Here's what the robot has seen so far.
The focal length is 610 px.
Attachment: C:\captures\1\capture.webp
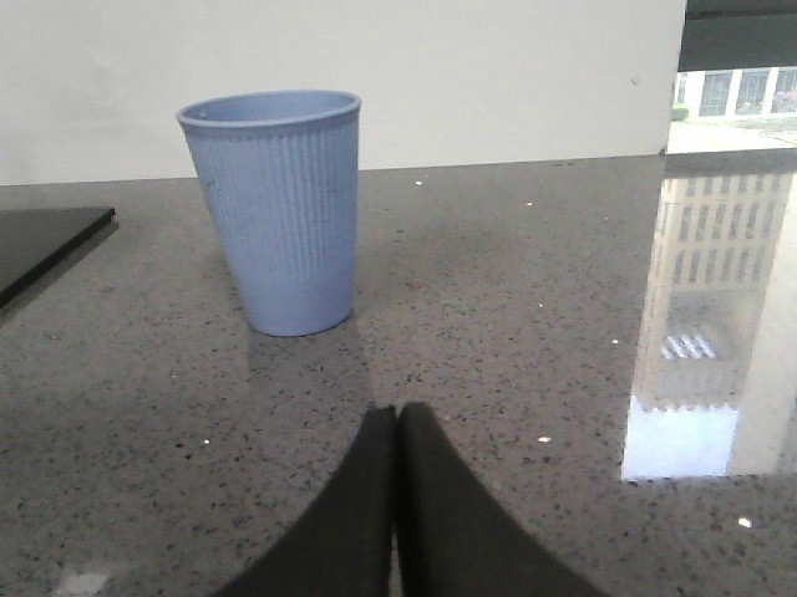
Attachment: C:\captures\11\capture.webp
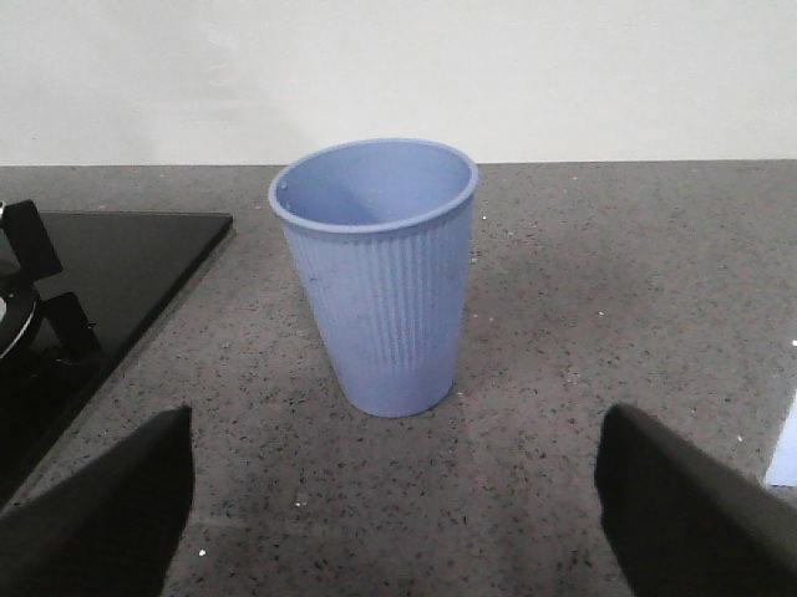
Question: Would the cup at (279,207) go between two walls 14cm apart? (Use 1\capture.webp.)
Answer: Yep

